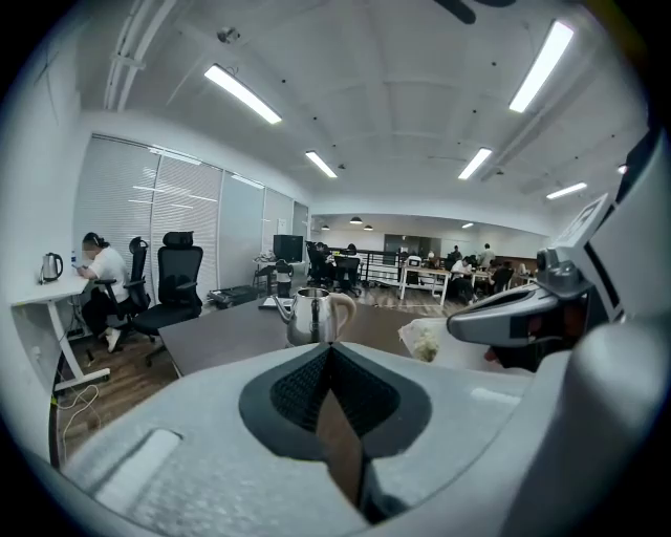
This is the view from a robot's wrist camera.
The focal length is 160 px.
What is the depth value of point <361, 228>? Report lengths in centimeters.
around 591.9 cm
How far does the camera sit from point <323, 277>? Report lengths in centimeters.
around 419.5 cm
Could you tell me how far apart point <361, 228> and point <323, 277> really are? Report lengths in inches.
around 110.3 in
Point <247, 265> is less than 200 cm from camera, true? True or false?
false
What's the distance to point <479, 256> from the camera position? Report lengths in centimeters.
around 437.8 cm
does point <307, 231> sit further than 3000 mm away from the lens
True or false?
true
